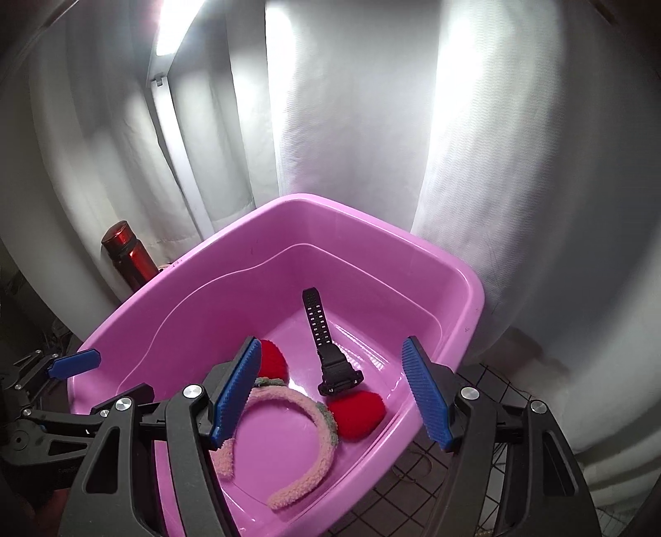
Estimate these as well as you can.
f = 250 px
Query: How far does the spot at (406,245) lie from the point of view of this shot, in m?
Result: About 0.223 m.
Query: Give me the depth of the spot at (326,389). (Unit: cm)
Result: 28.2 cm, roughly.
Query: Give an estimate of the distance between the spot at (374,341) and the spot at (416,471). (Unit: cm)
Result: 18.9 cm
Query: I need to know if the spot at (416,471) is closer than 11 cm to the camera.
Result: No
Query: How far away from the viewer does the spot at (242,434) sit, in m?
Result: I'd say 0.274 m.
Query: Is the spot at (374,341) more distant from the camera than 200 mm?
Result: Yes
